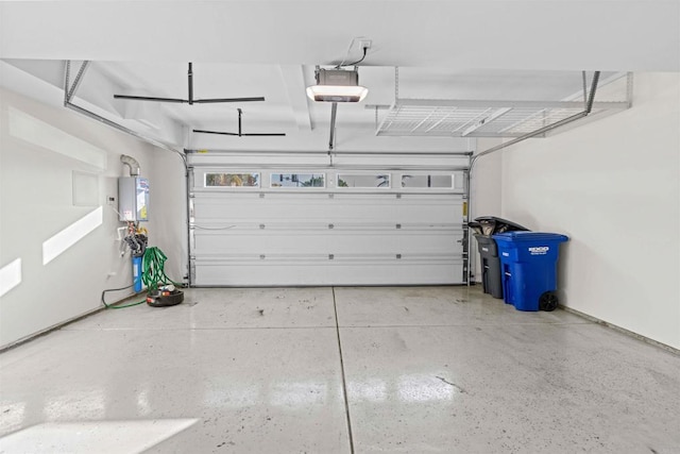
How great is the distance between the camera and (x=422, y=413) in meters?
2.13

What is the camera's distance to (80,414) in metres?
2.12

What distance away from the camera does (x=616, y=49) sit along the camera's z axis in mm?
2295

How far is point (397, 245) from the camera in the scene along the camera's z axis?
5961 mm

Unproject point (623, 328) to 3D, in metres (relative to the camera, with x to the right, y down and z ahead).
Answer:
(3.01, 1.07, 3.64)

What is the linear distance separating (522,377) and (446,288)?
3271mm

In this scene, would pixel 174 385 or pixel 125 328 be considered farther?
pixel 125 328

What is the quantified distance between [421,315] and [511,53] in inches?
118

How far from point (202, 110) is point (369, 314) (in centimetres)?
368

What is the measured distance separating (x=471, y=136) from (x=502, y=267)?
1.91m

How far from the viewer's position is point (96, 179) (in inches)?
172

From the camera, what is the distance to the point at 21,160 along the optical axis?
3.25m

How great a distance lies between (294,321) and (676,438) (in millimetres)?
3171

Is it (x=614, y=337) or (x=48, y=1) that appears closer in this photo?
(x=48, y=1)

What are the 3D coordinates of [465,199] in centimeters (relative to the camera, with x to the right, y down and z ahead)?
(221, -49, 600)

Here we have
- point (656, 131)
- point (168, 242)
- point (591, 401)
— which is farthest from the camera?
point (168, 242)

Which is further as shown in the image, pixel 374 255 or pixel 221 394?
pixel 374 255

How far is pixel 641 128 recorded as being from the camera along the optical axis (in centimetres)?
342

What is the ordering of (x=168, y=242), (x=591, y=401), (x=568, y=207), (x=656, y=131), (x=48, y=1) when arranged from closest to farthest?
(x=48, y=1) < (x=591, y=401) < (x=656, y=131) < (x=568, y=207) < (x=168, y=242)

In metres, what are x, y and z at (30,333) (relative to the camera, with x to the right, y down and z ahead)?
(-3.06, 1.05, 3.38)

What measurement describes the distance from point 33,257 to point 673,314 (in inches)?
240

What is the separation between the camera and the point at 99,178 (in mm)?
4434

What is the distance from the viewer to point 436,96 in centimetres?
426
